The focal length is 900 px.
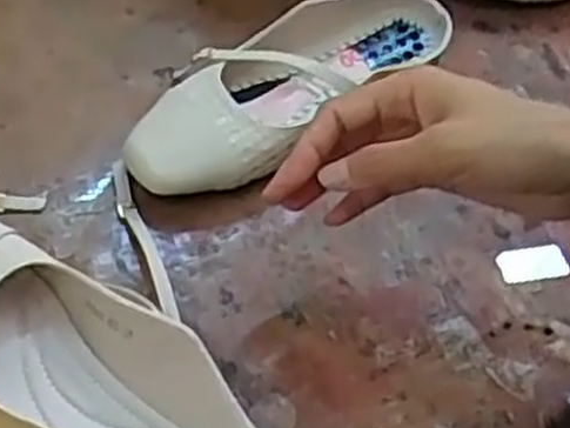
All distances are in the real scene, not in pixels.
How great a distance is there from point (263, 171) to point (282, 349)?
105mm

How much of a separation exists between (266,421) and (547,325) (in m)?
0.169

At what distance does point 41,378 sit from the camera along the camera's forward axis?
417 millimetres

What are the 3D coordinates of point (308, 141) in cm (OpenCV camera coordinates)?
(1.0, -3.4, 43.2)

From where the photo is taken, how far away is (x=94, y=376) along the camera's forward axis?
42.8 centimetres

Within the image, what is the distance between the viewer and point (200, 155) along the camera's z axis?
0.510 m

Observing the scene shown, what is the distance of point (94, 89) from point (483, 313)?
274 millimetres

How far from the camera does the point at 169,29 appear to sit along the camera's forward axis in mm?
612

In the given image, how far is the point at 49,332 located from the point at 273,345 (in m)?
0.124

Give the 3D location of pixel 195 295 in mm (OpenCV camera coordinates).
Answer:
(-50, 45, 500)

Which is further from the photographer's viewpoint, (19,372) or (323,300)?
(323,300)

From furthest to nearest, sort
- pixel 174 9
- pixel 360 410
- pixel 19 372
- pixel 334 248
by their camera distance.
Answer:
pixel 174 9 > pixel 334 248 > pixel 360 410 > pixel 19 372

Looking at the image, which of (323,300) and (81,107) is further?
(81,107)

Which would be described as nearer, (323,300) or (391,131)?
(391,131)

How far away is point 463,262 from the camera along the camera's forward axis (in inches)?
21.40

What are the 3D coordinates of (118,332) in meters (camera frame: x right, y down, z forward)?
(-0.079, 0.056, 0.423)

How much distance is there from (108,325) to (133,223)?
0.343 feet

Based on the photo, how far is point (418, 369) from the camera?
0.500 m

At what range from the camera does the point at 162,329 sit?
16.23 inches

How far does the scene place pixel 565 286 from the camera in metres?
0.545

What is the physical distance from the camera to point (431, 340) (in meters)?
0.511

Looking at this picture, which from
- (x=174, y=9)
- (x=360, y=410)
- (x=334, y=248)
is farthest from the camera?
(x=174, y=9)

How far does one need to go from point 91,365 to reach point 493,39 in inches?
14.54
